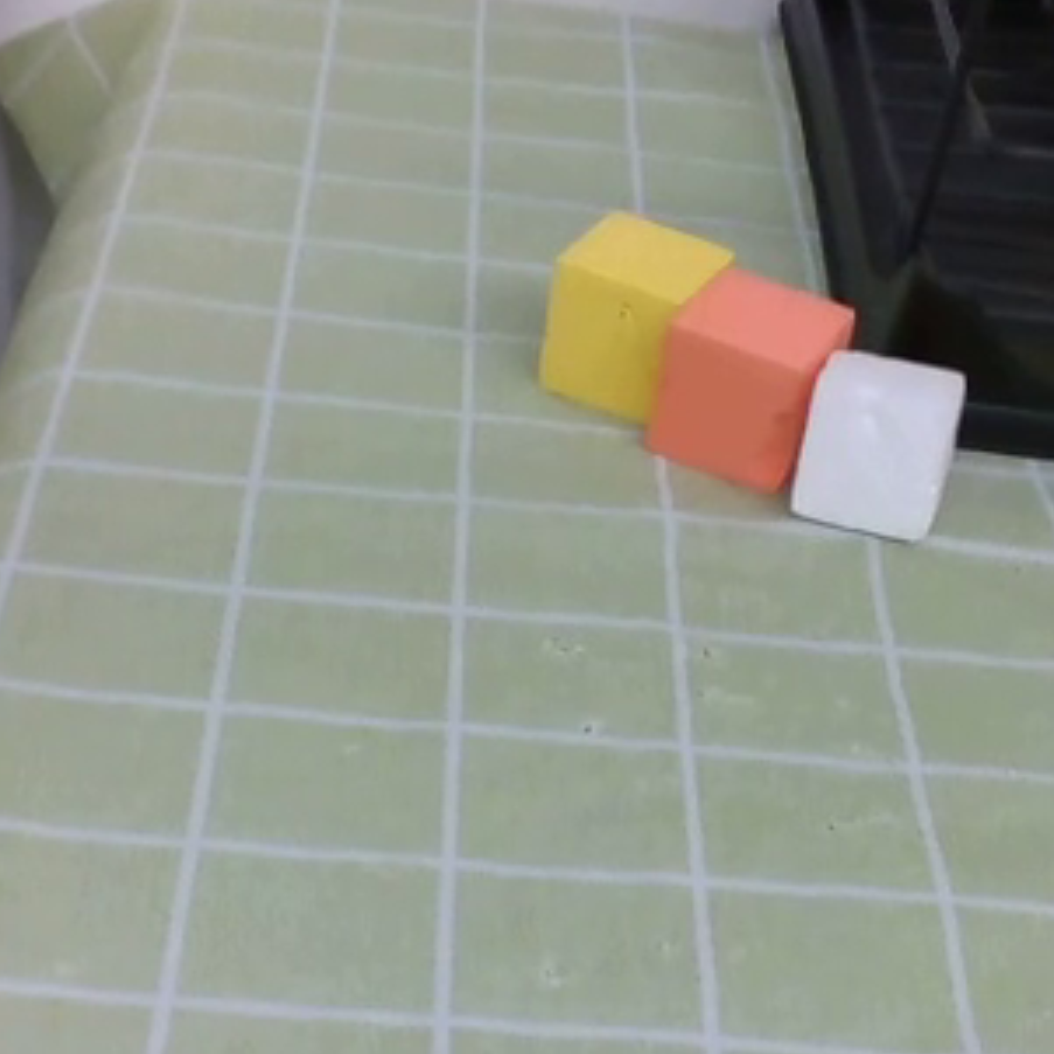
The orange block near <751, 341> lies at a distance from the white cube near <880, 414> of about 35 mm.
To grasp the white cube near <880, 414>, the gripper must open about 34 mm.
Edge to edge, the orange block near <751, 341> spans 36 mm.
